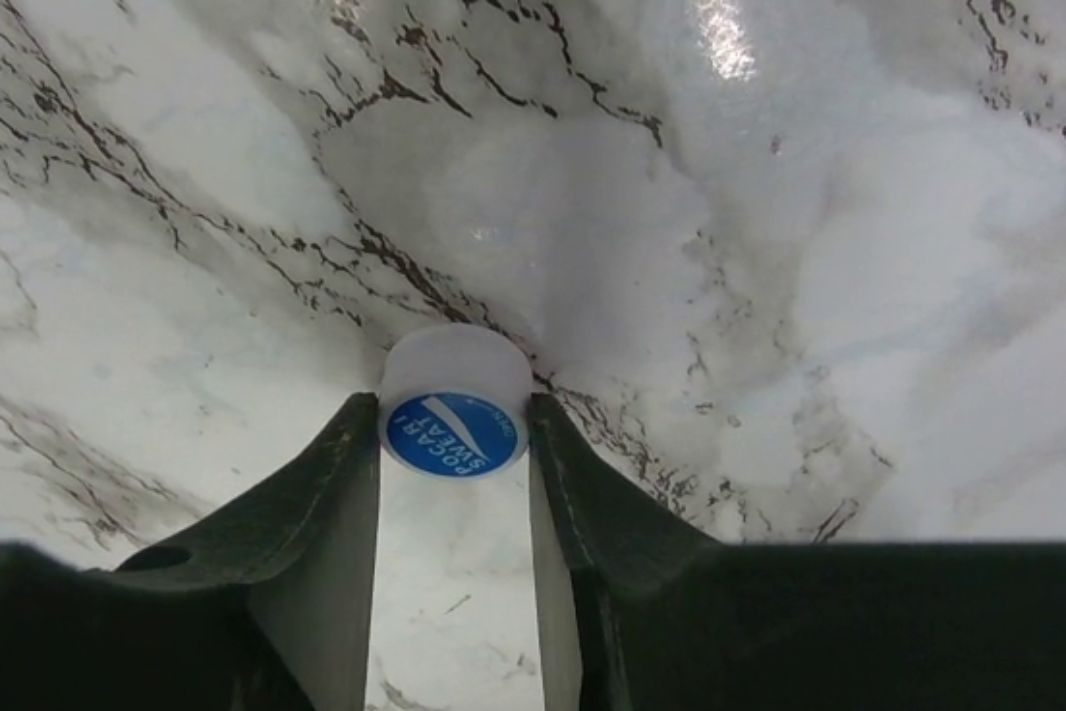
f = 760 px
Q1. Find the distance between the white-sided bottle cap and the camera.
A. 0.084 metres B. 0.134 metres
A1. B

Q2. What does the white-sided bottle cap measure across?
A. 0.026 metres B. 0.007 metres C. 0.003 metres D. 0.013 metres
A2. A

